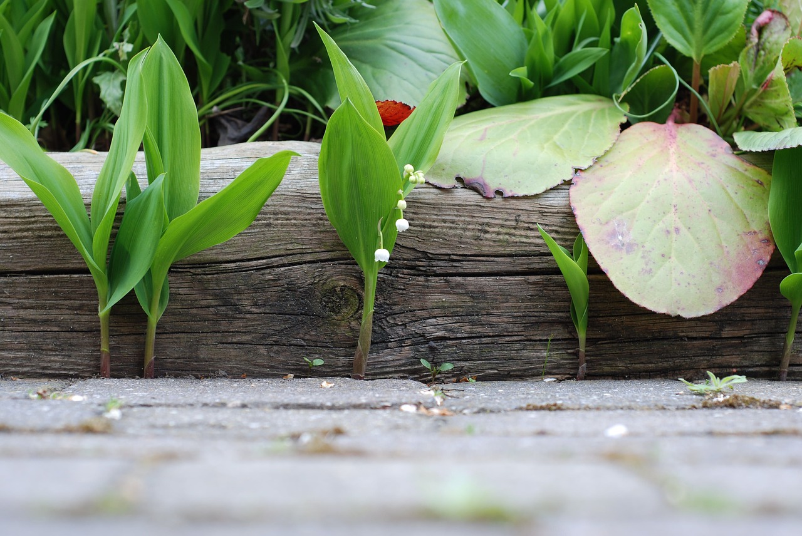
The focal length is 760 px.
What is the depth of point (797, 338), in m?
0.451
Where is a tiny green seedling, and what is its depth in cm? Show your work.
Location: (574, 287)
Edge pixels: (539, 224), (584, 378)
Size in the image = √((584 − 539)² + (378 − 224)²) = 160 px
Actual size ≈ 8.9 cm
Depth = focal length × actual size ÷ size in the image = 760 × 8.9 ÷ 160 = 42.3 cm
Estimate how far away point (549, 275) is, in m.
0.443
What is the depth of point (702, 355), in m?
0.450
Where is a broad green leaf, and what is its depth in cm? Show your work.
Location: (118, 160)
Edge pixels: (95, 261), (145, 51)
Size in the image = √((145 − 95)² + (261 − 51)²) = 216 px
Actual size ≈ 10.9 cm
Depth = focal length × actual size ÷ size in the image = 760 × 10.9 ÷ 216 = 38.4 cm
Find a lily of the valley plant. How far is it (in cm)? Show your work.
Location: (375, 171)
Edge pixels: (344, 54), (354, 376)
Size in the image = √((354 − 344)² + (376 − 54)²) = 322 px
Actual size ≈ 16.8 cm
Depth = focal length × actual size ÷ size in the image = 760 × 16.8 ÷ 322 = 39.7 cm
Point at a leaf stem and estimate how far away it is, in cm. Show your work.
Location: (365, 327)
Edge pixels: (358, 379), (373, 270)
Size in the image = √((373 − 358)² + (379 − 270)²) = 110 px
Actual size ≈ 6.1 cm
Depth = focal length × actual size ÷ size in the image = 760 × 6.1 ÷ 110 = 42.1 cm
